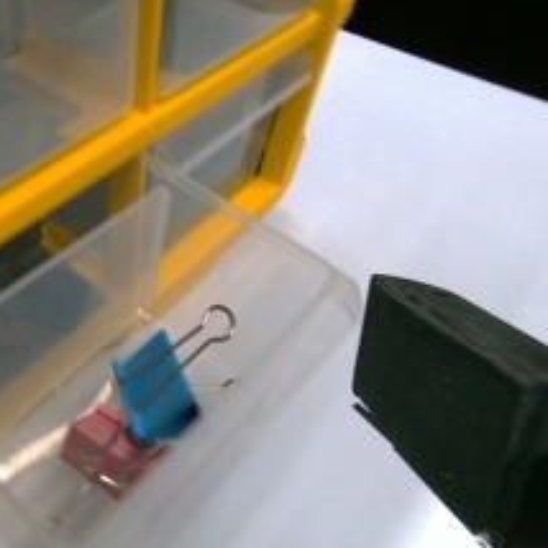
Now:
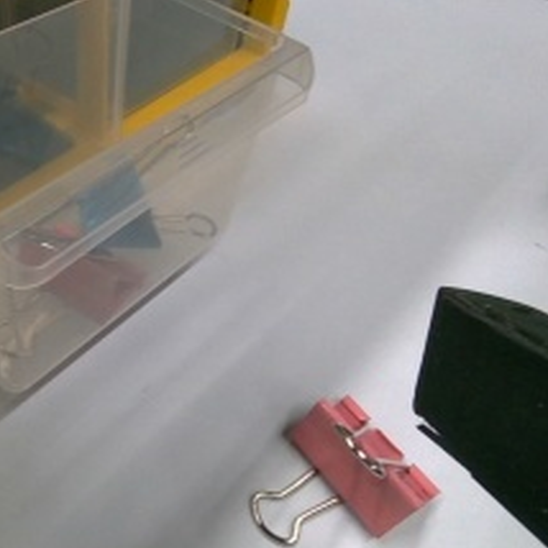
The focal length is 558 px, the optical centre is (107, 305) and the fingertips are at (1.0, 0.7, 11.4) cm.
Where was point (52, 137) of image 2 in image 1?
[86, 296]
